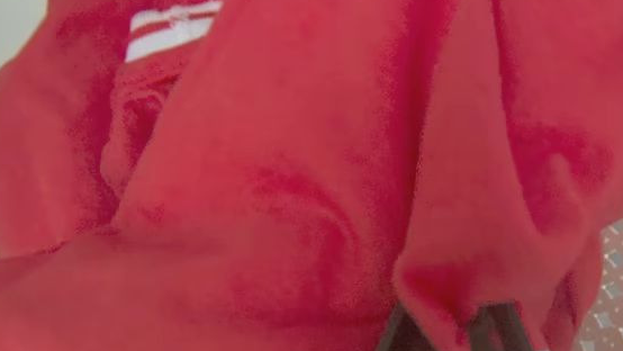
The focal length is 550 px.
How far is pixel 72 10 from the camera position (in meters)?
0.175

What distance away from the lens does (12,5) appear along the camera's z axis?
0.263 m

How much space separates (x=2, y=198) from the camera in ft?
0.571

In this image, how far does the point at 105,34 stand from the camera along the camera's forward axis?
0.563 ft

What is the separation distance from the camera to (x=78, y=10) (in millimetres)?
175
